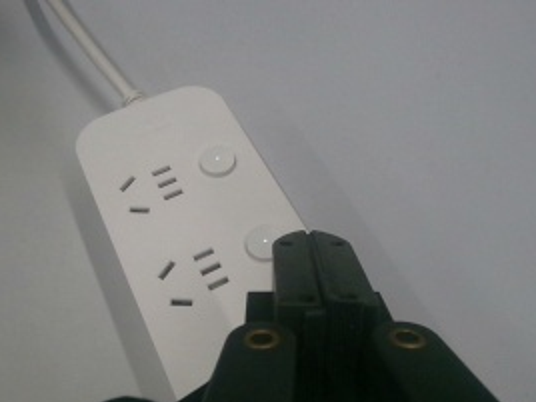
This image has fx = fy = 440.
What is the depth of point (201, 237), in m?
0.16
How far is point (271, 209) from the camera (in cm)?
16.9
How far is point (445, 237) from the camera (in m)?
0.20
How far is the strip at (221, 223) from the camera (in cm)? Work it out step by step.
Actual size: about 6.6 cm
Edges: (122, 264), (284, 197)
Size in pixels = sqrt((284 - 122)^2 + (264 - 197)^2) = 175 px
Depth = focal length * actual size / size in pixels = 440 * 6.6 / 175 = 16.6 cm
